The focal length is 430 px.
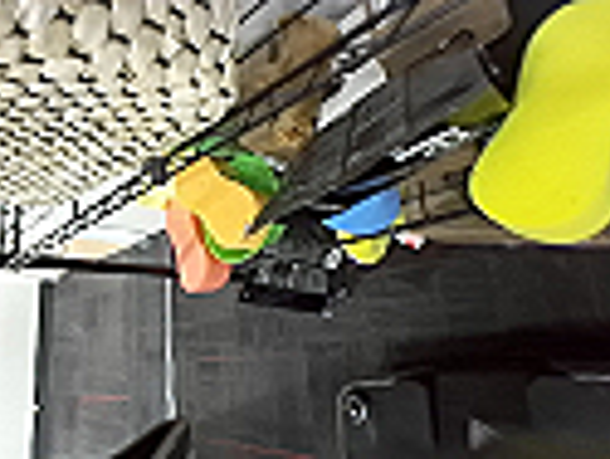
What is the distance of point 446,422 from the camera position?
3.003 ft

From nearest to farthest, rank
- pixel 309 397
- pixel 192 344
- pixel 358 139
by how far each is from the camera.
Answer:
pixel 358 139 < pixel 309 397 < pixel 192 344

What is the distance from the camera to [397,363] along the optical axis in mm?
1259

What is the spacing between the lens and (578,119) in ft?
1.27

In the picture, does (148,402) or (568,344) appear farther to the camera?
(148,402)

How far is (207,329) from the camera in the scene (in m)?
1.84

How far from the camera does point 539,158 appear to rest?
0.41m

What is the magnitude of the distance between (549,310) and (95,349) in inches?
95.17

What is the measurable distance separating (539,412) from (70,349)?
2.85m

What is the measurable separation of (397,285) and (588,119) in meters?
0.94

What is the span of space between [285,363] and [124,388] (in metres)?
1.21

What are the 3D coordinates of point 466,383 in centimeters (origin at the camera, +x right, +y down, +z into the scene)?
(32.8, 31.8, 91.7)

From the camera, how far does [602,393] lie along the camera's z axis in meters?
0.74

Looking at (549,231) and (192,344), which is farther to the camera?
(192,344)

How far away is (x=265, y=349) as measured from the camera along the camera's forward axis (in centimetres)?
159.6

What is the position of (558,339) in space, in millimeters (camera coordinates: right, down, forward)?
(567, 248, 1026)

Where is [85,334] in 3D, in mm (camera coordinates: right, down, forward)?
(-1425, 683, 2616)

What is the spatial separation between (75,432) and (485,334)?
2608mm

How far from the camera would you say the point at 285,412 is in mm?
1501

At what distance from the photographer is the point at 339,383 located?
4.515ft

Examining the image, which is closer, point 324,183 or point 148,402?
point 324,183

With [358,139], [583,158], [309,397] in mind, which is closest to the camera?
[583,158]

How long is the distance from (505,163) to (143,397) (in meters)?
2.15
